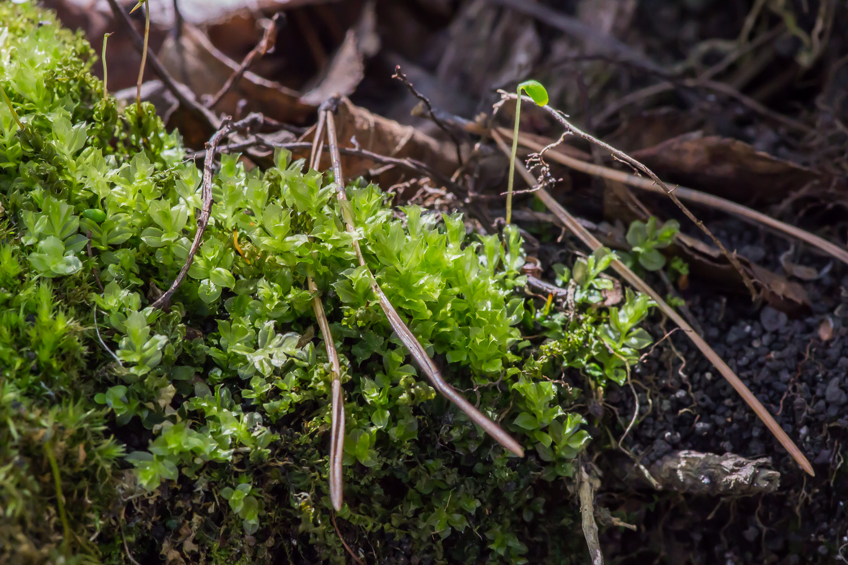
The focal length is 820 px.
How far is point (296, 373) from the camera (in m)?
0.102
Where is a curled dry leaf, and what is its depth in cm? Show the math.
Location: (726, 167)
Edge pixels: (634, 152), (816, 179)
Span in the image = √((816 − 634)² + (179 − 152)²) = 184 px
True span ≈ 3.2 cm
Depth = focal length × true span ÷ span in the image = 820 × 3.2 ÷ 184 = 14.3 cm
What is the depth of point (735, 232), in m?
0.142
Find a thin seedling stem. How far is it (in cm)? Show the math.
Location: (513, 162)
Edge pixels: (508, 224), (520, 86)
Span in the image = √((520 − 508)² + (224 − 86)²) = 139 px
True span ≈ 2.1 cm
Depth = focal length × true span ÷ span in the image = 820 × 2.1 ÷ 139 = 12.4 cm
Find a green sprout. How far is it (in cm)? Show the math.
Location: (540, 101)
Edge pixels: (506, 221), (533, 80)
Span in the image = √((533 − 506)² + (221 − 80)²) = 144 px
True span ≈ 2.0 cm
Depth = focal length × true span ÷ span in the image = 820 × 2.0 ÷ 144 = 11.4 cm
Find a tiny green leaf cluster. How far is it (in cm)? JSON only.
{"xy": [650, 241], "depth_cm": 13.0}
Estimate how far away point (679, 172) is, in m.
0.146
